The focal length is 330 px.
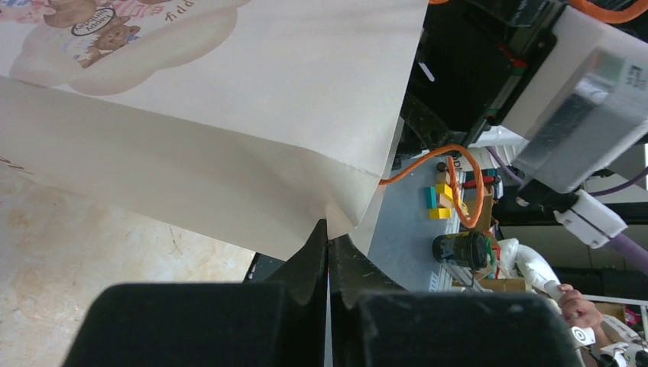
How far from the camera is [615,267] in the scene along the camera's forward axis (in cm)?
385.4

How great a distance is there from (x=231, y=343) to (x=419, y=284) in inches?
29.06

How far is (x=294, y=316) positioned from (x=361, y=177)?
0.072 m

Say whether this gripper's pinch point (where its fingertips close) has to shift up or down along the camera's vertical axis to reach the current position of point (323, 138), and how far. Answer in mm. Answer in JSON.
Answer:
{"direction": "up", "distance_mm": 34}

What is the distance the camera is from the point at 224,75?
0.120m

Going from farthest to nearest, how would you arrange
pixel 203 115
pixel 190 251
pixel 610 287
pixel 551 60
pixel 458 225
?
1. pixel 610 287
2. pixel 458 225
3. pixel 190 251
4. pixel 551 60
5. pixel 203 115

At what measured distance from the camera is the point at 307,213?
134 millimetres

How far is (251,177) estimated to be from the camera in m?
0.128

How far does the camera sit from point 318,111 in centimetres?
11.2

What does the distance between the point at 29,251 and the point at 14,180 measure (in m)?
0.054

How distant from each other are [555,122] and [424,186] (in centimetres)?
66.4

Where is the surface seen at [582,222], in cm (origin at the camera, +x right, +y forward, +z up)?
(11.0, 14.2, -1.7)

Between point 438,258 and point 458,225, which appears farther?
point 458,225

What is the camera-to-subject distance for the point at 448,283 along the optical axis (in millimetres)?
817

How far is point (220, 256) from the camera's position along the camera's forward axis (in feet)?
1.196

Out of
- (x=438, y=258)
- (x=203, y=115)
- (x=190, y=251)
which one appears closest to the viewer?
(x=203, y=115)

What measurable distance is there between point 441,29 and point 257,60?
0.122m

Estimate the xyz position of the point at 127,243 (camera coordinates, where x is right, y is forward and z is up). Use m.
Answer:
(-0.181, 0.294, -0.054)

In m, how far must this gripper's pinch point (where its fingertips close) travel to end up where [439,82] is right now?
0.114

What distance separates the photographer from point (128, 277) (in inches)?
11.51

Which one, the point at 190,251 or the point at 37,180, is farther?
the point at 190,251

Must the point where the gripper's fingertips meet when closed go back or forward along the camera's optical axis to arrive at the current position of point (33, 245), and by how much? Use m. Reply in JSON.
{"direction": "forward", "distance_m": 0.096}

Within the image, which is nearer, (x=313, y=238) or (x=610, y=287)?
(x=313, y=238)

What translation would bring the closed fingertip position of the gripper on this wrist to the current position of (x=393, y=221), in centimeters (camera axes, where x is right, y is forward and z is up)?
(12.7, 50.3, -5.5)

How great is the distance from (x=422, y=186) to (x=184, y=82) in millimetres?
693

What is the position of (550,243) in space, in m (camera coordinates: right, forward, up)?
(2.592, 3.835, -0.702)

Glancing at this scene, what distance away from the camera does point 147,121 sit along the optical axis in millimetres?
125
